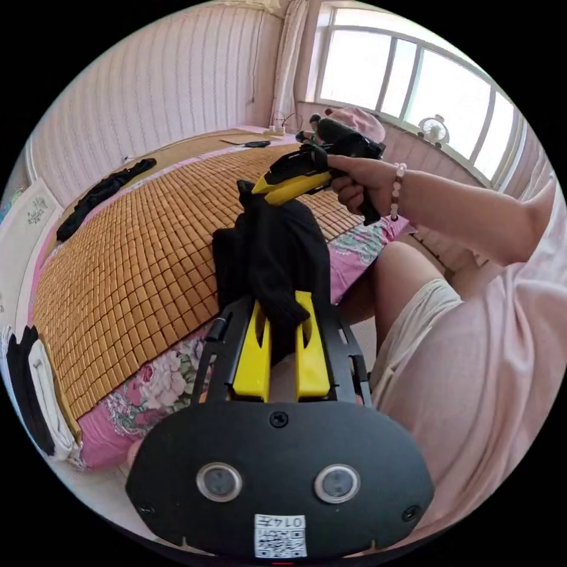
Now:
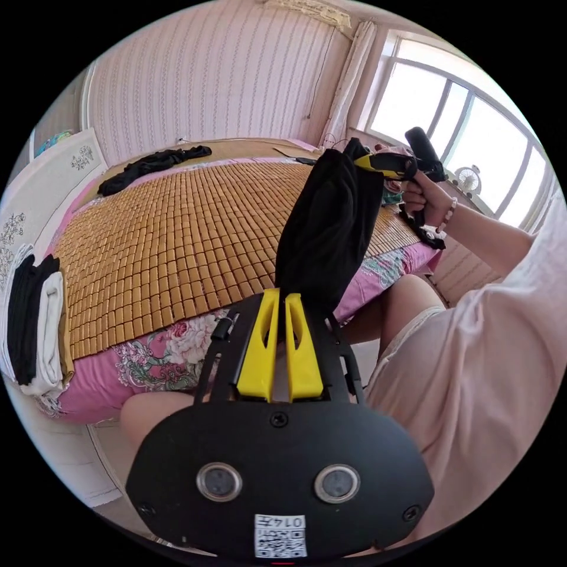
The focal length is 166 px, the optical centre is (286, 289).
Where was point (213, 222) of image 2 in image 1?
[159, 240]
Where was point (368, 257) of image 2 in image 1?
[340, 233]
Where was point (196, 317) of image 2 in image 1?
[157, 357]
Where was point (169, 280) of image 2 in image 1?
[125, 321]
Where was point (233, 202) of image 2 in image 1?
[178, 210]
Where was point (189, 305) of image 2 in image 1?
[148, 345]
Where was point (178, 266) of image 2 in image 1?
[131, 302]
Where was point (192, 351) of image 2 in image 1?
[164, 393]
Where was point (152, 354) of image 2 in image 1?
[131, 402]
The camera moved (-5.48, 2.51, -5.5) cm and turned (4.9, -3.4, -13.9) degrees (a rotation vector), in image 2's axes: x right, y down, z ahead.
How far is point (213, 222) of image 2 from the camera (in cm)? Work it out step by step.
Match in image 1: (159, 240)
Lens distortion: too large to triangulate
Depth ~ 40.5 cm
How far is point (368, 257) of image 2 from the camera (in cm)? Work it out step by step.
Match in image 1: (340, 233)
Lens distortion: too large to triangulate
Depth ~ 43.6 cm
